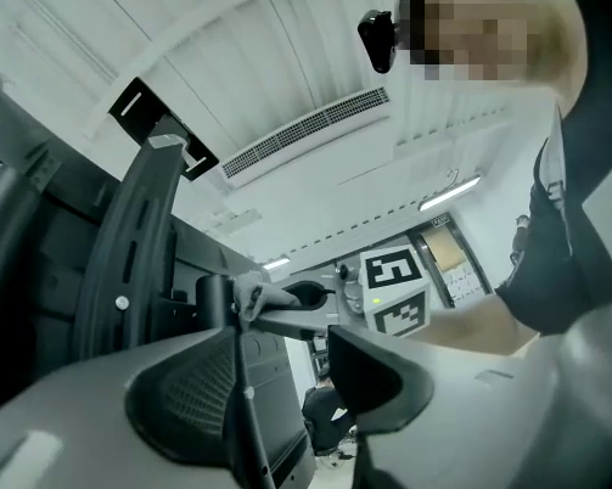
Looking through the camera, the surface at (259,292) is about 7 inches away.
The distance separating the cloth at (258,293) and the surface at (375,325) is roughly 5 inches.
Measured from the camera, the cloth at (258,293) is 7 inches away.
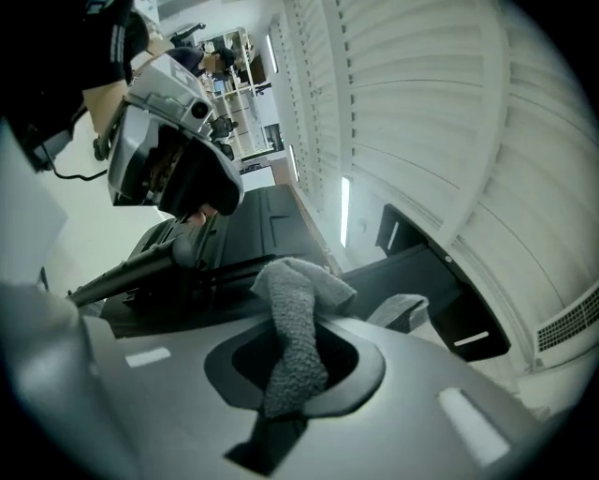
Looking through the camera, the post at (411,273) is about 5 inches away.
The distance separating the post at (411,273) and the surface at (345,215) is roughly 73 inches.
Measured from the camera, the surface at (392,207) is 8 inches away.
